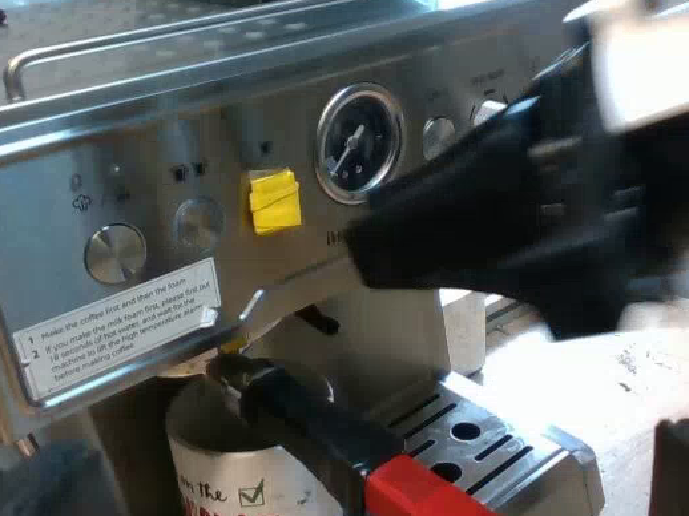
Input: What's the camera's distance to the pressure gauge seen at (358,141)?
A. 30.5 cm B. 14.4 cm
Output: A
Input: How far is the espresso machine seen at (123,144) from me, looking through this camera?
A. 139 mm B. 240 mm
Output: B
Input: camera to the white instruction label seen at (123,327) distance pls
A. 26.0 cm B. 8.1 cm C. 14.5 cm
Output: A
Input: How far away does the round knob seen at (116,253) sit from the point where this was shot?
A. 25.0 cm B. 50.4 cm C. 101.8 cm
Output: A
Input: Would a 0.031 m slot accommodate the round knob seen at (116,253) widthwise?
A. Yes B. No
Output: A
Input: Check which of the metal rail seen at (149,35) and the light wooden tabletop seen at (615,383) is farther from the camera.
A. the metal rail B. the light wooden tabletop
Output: B
